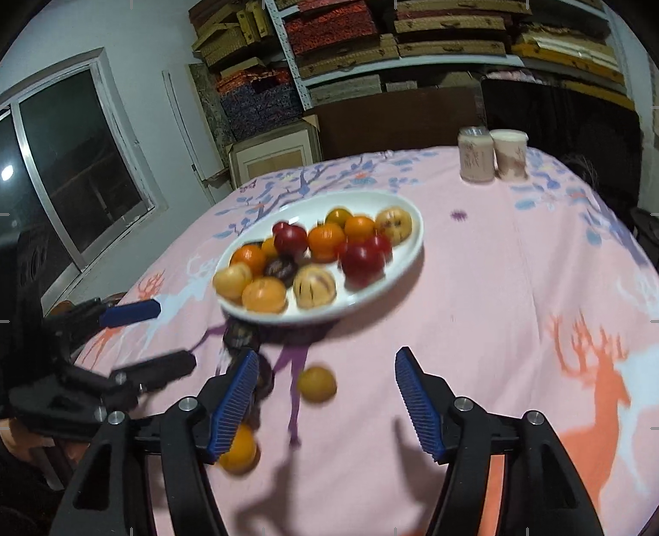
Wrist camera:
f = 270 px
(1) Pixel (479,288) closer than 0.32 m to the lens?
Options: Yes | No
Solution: Yes
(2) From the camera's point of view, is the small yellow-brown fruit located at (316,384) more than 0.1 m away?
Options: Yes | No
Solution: Yes
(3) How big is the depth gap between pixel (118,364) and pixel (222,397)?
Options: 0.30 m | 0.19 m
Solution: 0.19 m
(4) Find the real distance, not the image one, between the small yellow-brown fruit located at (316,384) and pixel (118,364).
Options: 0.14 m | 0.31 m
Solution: 0.31 m
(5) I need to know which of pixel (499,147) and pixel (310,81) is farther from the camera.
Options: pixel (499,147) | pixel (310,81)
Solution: pixel (310,81)
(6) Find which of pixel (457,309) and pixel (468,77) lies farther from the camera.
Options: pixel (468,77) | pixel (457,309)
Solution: pixel (468,77)
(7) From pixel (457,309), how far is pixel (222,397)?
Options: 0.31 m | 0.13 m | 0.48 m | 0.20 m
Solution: 0.20 m
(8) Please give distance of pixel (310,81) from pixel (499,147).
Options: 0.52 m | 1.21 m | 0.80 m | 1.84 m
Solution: 1.21 m
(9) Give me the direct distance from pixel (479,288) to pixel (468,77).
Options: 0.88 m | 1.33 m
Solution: 1.33 m
